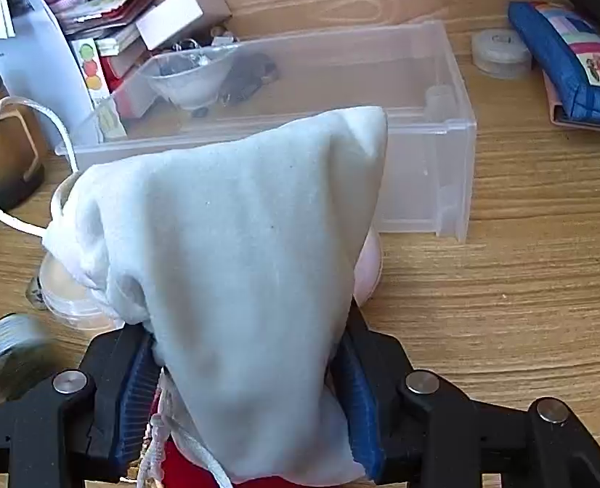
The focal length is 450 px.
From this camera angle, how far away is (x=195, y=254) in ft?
0.293

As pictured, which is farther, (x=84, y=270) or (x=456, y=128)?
(x=456, y=128)

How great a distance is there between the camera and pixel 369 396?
0.268ft

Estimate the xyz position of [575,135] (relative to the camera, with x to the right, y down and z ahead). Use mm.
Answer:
(223, -77, 303)

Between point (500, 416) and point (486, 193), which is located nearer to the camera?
point (500, 416)

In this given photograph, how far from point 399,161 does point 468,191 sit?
42mm

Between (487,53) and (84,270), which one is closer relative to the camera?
(84,270)

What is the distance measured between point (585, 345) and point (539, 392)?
0.037m

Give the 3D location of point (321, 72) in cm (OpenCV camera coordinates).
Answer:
(2.0, -13.8, 34.7)

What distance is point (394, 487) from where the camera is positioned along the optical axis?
16.0 cm

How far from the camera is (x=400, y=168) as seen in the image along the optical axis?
0.226m

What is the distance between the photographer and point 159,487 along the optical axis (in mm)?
145

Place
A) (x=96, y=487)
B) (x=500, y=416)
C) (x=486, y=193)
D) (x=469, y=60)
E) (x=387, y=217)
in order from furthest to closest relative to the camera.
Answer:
1. (x=469, y=60)
2. (x=486, y=193)
3. (x=387, y=217)
4. (x=96, y=487)
5. (x=500, y=416)

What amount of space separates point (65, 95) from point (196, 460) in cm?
40.5

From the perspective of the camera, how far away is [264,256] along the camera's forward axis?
9.0 centimetres

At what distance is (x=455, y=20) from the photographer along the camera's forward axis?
1.331 ft

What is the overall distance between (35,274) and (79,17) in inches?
9.46

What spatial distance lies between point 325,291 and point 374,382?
22mm

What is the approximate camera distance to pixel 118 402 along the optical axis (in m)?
0.076

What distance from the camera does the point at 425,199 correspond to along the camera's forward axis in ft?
0.785

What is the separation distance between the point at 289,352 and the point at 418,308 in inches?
5.70

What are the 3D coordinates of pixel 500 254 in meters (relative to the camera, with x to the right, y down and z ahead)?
(0.115, 0.009, 0.238)

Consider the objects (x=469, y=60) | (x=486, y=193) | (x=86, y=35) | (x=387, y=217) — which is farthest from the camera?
(x=469, y=60)
